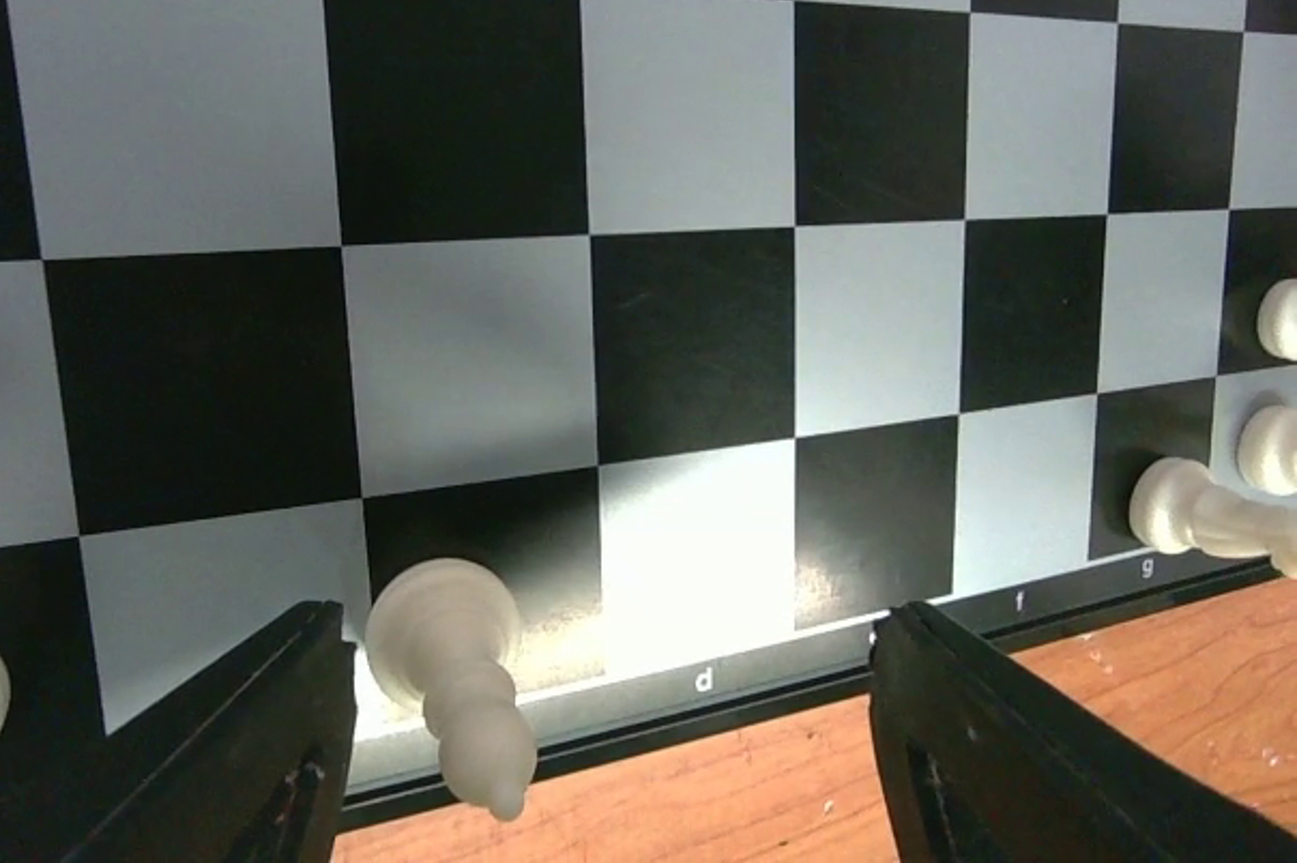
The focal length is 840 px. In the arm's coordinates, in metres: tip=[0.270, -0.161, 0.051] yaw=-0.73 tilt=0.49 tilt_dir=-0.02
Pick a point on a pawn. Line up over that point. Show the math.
Pawn: pixel (445, 621)
Where the gripper would land: (553, 583)
Gap right in the image: about -0.017 m
Gap up in the image: about 0.001 m
Image right, in the arm's axes = (cos(yaw), sin(yaw)) = (cos(-0.73), sin(-0.73)) = (0.745, -0.667)
Image up, in the arm's axes = (-sin(yaw), cos(yaw)) = (0.667, 0.745)
Move = gap right * image right + gap up * image up = -0.017 * (0.745, -0.667) + 0.001 * (0.667, 0.745) = (-0.012, 0.012) m
Goal = tip + move = (0.270, -0.161) + (-0.012, 0.012) = (0.258, -0.149) m
Length of the move = sqrt((-0.012)^2 + 0.012^2) = 0.017 m
Lined up to begin with (within 0.02 m)? 0.017 < 0.02, so yes
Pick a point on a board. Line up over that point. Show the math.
Board: pixel (731, 239)
Where the gripper would land: (553, 583)
Gap right in the image: about 0.027 m
Gap up in the image: about 0.047 m
Image right, in the arm's axes = (cos(yaw), sin(yaw)) = (cos(-0.73), sin(-0.73)) = (0.745, -0.667)
Image up, in the arm's axes = (-sin(yaw), cos(yaw)) = (0.667, 0.745)
Move = gap right * image right + gap up * image up = 0.027 * (0.745, -0.667) + 0.047 * (0.667, 0.745) = (0.051, 0.017) m
Goal = tip + move = (0.270, -0.161) + (0.051, 0.017) = (0.321, -0.144) m
Length of the move = sqrt(0.051^2 + 0.017^2) = 0.054 m
Lined up to begin with (within 0.02 m)? 0.054 >= 0.02, so no
